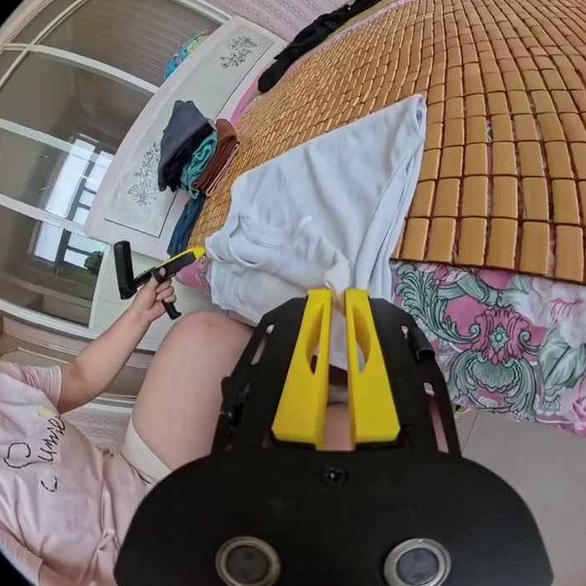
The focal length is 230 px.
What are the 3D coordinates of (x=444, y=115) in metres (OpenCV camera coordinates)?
(0.139, -0.176, 0.157)

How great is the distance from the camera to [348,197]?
0.737 ft

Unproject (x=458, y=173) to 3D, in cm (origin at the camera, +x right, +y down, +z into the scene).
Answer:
(12.9, -9.8, 14.3)

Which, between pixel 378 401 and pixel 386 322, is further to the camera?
pixel 386 322

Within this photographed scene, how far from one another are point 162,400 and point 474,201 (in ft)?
1.540

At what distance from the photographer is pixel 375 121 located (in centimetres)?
21.4

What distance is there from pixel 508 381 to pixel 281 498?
0.495 ft

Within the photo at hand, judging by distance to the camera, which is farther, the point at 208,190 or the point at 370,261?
the point at 208,190

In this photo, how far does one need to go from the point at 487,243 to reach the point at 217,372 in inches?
15.28

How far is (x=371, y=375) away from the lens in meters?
0.070

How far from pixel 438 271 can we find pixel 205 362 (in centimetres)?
35.5

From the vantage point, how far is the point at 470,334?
0.406 feet

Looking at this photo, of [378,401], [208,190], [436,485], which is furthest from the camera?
[208,190]

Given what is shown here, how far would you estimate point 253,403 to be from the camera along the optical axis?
6.8 centimetres

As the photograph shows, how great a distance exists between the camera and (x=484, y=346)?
11.4cm

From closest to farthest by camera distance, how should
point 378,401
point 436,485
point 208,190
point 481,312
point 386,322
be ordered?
1. point 436,485
2. point 378,401
3. point 386,322
4. point 481,312
5. point 208,190

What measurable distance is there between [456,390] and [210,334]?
0.367 m

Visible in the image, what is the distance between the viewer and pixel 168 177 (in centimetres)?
72.0

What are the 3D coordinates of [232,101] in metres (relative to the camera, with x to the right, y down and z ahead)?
(-0.409, -1.118, 1.120)

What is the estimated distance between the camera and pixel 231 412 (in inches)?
2.66

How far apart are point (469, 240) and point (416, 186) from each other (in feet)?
0.238

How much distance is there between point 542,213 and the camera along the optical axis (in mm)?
89

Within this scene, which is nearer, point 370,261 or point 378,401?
point 378,401
